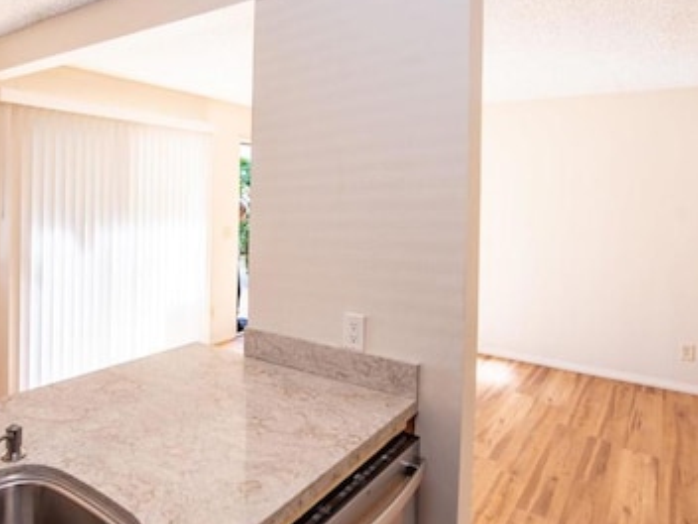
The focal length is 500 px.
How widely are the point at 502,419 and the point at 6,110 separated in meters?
3.89

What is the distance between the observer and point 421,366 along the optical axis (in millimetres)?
1499

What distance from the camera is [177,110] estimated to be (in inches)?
161

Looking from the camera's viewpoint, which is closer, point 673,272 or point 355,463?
point 355,463

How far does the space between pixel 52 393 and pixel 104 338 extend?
2.47 metres

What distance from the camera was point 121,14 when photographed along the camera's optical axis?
2.03 m

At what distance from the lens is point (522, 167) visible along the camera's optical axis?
4.88m

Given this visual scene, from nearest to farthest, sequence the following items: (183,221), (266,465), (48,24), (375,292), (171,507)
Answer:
(171,507) < (266,465) < (375,292) < (48,24) < (183,221)

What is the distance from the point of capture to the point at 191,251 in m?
4.35

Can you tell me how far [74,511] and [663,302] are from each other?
180 inches

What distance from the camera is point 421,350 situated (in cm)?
150

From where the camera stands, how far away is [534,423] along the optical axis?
145 inches

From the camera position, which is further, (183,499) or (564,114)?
(564,114)

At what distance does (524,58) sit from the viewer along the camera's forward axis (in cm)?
345

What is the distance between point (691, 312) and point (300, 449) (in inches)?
165

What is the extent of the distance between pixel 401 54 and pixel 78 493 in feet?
4.40

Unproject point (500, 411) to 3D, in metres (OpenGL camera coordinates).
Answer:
(1.02, -1.02, -3.87)

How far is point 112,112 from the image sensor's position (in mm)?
3406

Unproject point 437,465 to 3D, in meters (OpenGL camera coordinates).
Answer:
(0.23, -0.55, -1.51)

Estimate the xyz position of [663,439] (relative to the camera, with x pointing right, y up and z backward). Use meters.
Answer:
(1.90, -1.06, -3.59)

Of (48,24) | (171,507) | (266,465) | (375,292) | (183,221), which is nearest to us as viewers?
(171,507)

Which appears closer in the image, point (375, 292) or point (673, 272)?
point (375, 292)

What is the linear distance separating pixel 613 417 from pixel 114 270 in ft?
12.2
